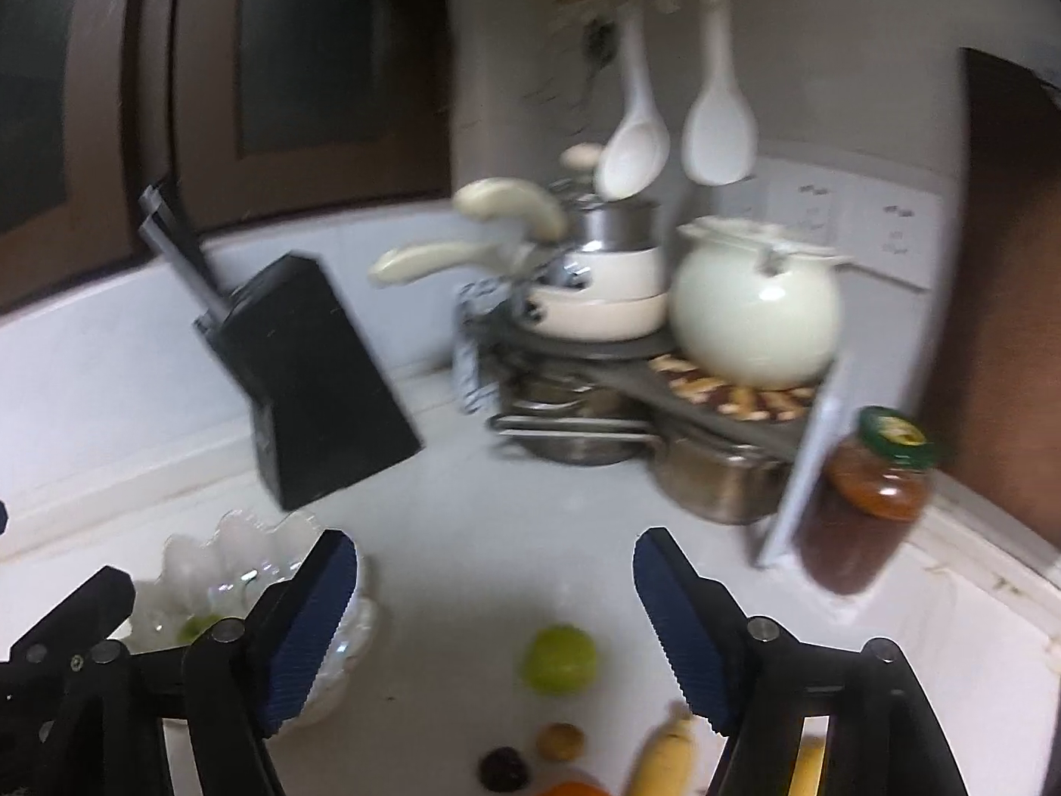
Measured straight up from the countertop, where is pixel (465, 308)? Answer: It's 144 mm up.
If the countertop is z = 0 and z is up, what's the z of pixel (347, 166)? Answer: It's 316 mm up.
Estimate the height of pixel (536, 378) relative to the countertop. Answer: Its height is 94 mm.
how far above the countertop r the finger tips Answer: I'd estimate 196 mm.
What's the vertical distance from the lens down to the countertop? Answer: It's 291 mm up.
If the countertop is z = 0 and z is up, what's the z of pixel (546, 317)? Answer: Its height is 156 mm.
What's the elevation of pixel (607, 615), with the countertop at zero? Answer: It's 0 mm up.
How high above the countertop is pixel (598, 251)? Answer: Its height is 221 mm.
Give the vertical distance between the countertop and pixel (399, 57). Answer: It's 462 mm up.
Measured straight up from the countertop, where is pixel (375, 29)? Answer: Its height is 505 mm.
